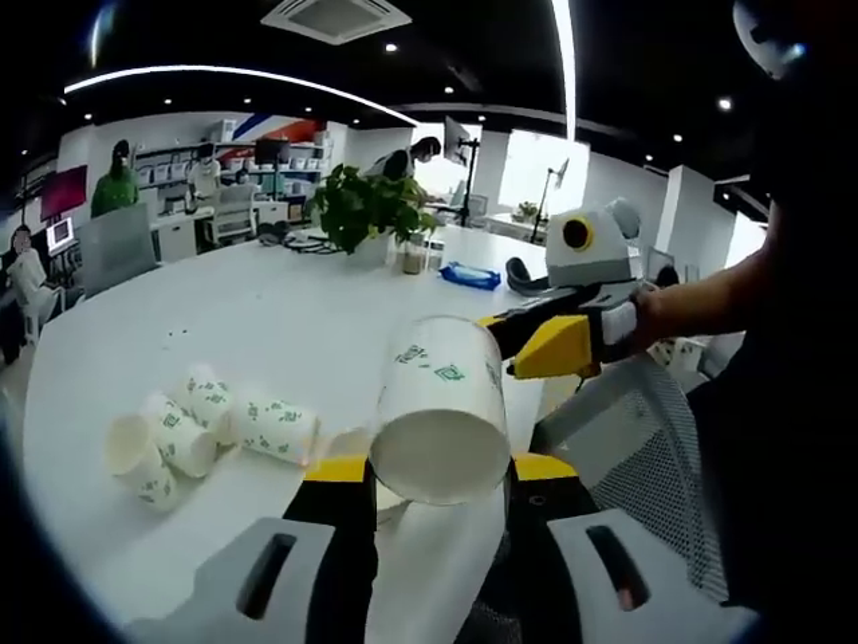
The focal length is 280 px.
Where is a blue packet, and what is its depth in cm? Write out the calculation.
Location: (469, 277)
Edges: (441, 269), (499, 283)
Span in pixels = √((499 - 441)² + (283 - 269)²) = 60 px
Real span ≈ 17.0 cm
Depth = focal length × real span / span in pixels = 280 × 17.0 / 60 = 79.3 cm
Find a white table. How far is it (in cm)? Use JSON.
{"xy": [268, 322], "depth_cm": 46.9}
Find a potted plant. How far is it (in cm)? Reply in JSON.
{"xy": [362, 215], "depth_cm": 70.7}
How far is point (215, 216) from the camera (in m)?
1.997
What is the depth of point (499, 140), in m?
4.817
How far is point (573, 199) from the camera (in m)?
4.594
